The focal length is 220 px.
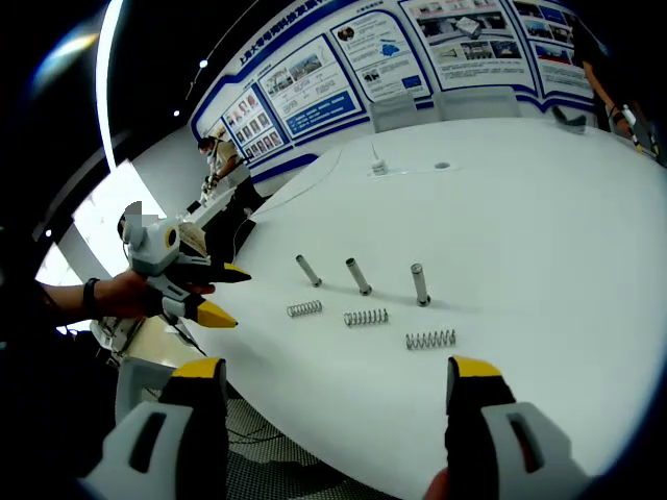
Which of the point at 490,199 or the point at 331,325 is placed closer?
the point at 331,325

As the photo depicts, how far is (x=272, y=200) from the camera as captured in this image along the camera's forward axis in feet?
2.71

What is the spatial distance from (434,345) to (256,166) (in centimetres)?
385.8

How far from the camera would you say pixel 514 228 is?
240 mm

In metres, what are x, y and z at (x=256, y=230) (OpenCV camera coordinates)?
(-0.254, -0.087, 0.653)

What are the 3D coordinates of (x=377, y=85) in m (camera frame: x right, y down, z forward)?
(0.392, -1.696, 1.636)

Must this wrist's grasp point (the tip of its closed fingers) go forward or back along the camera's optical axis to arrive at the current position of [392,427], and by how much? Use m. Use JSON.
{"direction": "forward", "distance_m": 0.023}

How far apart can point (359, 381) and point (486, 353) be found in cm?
13.0

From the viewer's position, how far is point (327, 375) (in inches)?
8.58

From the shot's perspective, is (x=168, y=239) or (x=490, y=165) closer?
(x=168, y=239)

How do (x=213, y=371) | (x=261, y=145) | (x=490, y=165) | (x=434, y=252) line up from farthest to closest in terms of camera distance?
(x=261, y=145)
(x=490, y=165)
(x=434, y=252)
(x=213, y=371)

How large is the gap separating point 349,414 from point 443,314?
14.3 cm

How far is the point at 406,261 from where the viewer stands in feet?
0.97

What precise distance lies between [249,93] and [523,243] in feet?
11.12

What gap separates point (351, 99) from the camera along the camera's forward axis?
6.146ft

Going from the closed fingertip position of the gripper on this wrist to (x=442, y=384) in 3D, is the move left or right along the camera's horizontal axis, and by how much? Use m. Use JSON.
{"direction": "right", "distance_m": 0.091}

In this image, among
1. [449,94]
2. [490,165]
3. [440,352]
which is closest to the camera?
[440,352]

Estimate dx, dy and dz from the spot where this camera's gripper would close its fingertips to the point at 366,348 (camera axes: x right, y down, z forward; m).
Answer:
(0.027, 0.037, 0.099)

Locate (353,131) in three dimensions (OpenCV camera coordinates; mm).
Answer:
(181, -1439, 2189)

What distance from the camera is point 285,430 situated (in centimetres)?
17.9

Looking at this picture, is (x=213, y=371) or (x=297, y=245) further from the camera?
(x=297, y=245)

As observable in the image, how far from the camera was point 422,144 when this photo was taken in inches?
25.17

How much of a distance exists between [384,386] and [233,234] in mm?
590

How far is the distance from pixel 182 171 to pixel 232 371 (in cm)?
480.5

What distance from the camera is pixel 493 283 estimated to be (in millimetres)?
206

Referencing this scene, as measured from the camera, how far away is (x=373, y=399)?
0.18 m

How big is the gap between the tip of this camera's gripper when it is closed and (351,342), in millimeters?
119
